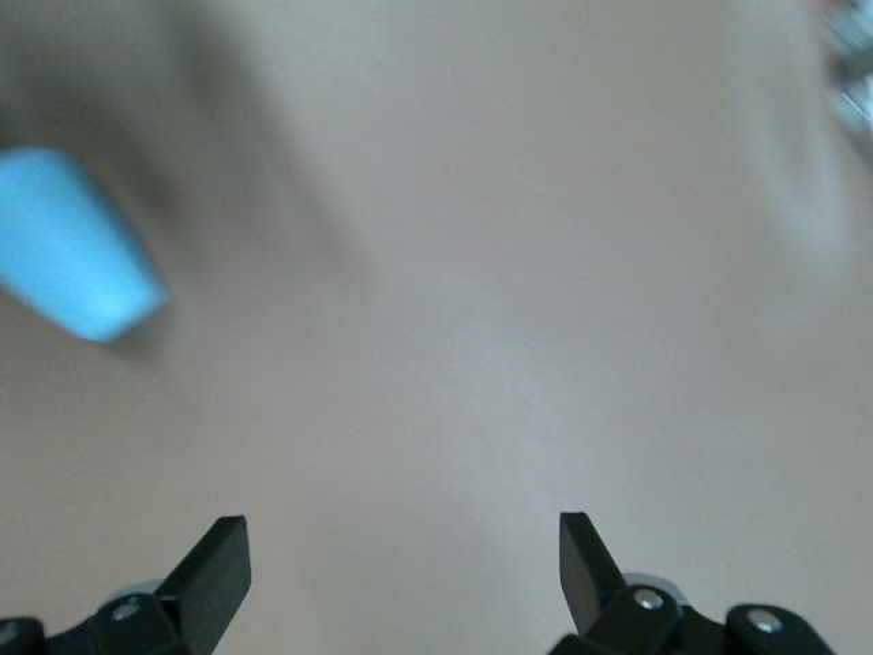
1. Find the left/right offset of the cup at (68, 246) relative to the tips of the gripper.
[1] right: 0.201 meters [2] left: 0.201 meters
[2]
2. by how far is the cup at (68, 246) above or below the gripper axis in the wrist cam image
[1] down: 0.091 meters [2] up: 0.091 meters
[2]
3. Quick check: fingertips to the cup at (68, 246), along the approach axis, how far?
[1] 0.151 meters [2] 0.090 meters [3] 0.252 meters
[1]
